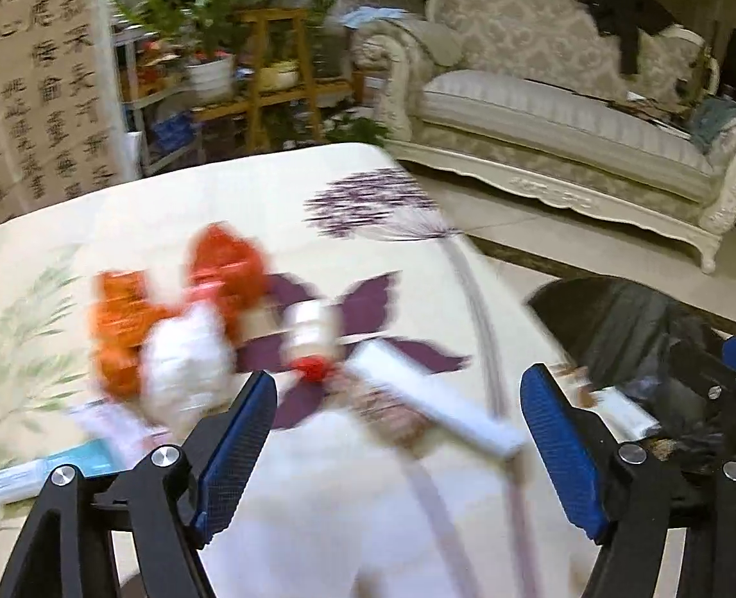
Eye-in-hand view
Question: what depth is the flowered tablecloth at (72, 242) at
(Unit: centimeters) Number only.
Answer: 28.8

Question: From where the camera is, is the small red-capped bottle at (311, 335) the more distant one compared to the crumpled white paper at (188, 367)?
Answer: Yes.

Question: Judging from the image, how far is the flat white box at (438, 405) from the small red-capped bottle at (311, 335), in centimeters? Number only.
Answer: 7.0

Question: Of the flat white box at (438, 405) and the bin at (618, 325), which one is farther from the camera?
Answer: bin

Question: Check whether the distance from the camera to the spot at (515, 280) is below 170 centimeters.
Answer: Yes.

